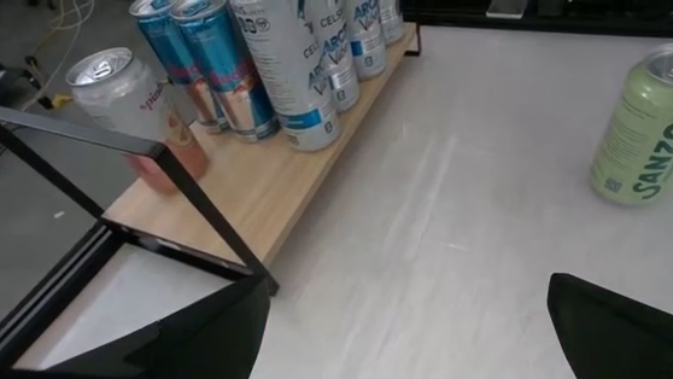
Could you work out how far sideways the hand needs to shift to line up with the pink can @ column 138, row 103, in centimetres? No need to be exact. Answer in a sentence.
The arm's lateral step to align the jaws with the pink can @ column 138, row 103 is 20 centimetres to the left.
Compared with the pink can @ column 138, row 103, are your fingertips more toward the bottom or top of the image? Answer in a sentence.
The fingertips are nearer the bottom of the image than the pink can @ column 138, row 103.
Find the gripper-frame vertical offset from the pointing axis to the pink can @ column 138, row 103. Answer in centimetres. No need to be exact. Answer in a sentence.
In the gripper's own frame, the vertical correction needed to align with the pink can @ column 138, row 103 is 4 centimetres up.
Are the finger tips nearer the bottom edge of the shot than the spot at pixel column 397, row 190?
Yes.
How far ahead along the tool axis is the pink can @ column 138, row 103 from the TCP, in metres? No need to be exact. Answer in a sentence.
Along where the gripper points, the separation between its tips and the pink can @ column 138, row 103 is 0.23 metres.
